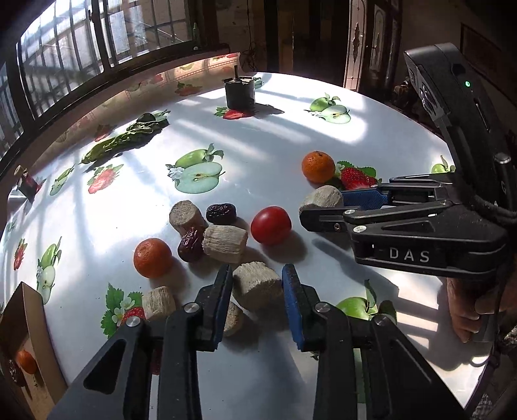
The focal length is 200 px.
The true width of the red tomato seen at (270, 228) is 0.031 m.
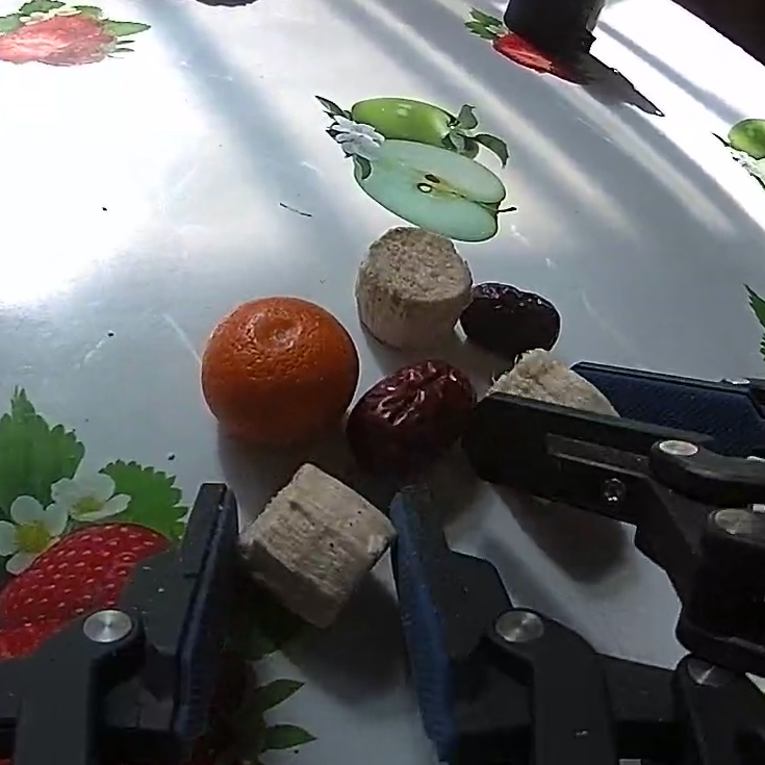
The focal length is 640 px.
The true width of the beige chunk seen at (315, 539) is 0.020 m.
